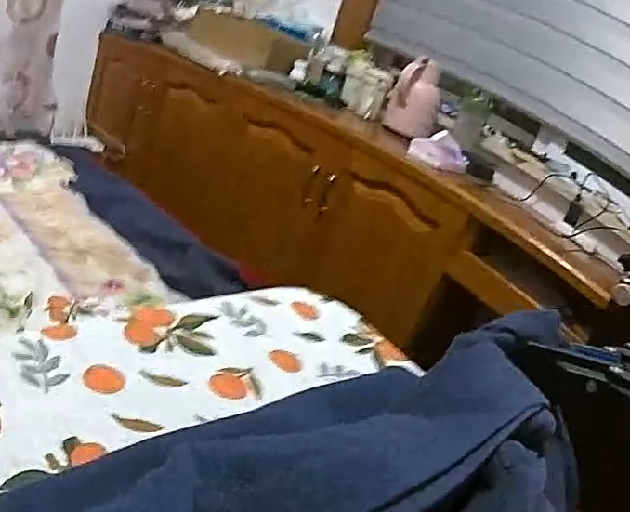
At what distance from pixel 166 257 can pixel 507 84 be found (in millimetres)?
1159

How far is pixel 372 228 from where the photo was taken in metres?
1.360

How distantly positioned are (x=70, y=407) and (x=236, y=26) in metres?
1.599

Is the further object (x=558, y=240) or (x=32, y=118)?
(x=32, y=118)

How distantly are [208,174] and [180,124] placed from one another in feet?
0.653

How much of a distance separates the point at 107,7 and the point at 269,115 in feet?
2.811

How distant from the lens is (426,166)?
1.309 metres

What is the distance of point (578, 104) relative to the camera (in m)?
1.458

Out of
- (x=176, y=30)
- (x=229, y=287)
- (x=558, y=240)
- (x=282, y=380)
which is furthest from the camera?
(x=176, y=30)

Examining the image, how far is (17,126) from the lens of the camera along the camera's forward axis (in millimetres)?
1762

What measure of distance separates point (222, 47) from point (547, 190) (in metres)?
0.972

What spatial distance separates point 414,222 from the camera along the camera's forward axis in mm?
1294

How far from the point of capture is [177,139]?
1743 mm

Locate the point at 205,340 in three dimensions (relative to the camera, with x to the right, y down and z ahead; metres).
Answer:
(-0.059, 0.046, 0.307)

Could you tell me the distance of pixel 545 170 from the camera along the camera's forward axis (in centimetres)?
145.4

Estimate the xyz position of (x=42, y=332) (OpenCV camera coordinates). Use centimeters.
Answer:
(-13.3, 3.4, 26.0)

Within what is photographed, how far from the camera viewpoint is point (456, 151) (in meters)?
1.360

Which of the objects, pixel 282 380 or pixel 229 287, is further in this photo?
pixel 229 287

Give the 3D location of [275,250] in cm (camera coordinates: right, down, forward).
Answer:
(-10.4, -1.4, 154.1)

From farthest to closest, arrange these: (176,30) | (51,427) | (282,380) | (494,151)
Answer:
1. (176,30)
2. (494,151)
3. (282,380)
4. (51,427)

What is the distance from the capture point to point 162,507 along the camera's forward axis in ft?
0.364

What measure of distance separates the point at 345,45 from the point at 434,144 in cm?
66.9

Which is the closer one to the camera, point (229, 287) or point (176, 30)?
point (229, 287)
